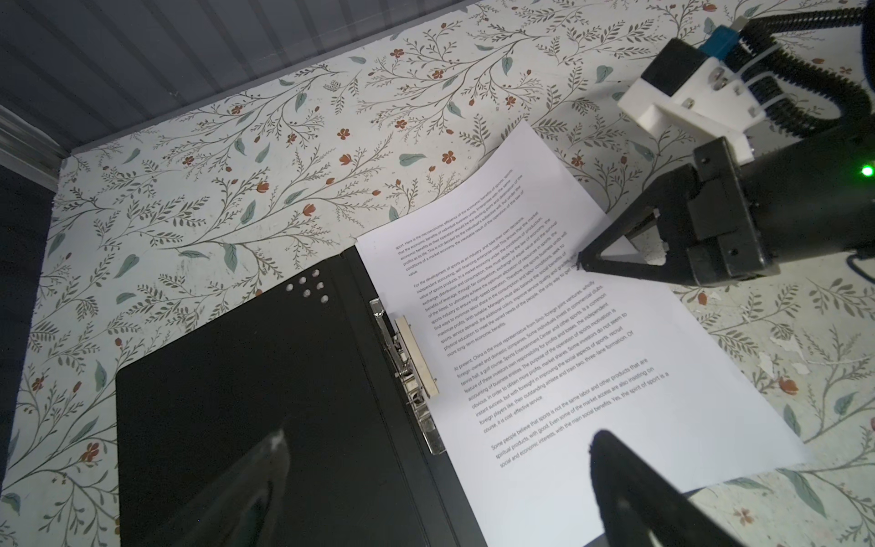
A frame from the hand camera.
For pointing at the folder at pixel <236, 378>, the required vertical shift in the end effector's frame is down.
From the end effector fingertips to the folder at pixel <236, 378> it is 10.9 inches.
